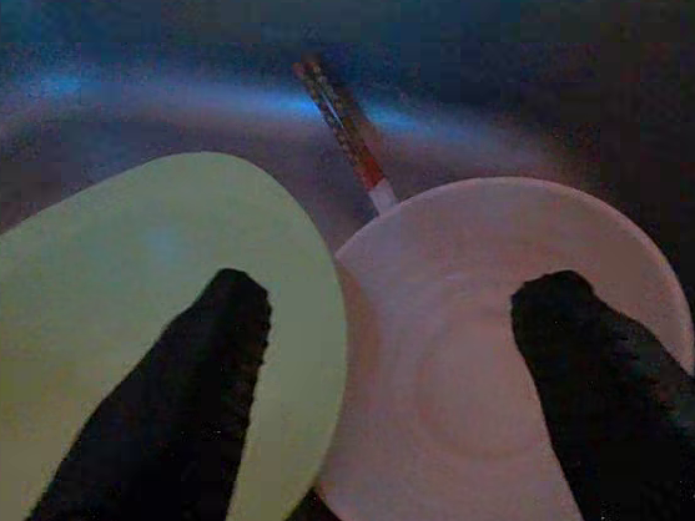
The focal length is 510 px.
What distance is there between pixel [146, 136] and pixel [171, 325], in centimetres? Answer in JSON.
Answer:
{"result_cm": 30.0}
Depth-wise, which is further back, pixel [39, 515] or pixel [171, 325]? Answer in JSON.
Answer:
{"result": "pixel [171, 325]"}
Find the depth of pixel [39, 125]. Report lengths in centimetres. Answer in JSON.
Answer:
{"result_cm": 34.6}
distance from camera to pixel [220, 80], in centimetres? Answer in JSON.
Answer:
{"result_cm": 33.0}
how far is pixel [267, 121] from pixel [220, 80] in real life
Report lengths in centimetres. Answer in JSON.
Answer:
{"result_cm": 4.1}
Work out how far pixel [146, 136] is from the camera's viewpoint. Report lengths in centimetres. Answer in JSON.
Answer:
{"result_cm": 34.4}
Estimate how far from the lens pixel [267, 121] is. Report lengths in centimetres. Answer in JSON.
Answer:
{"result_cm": 33.4}
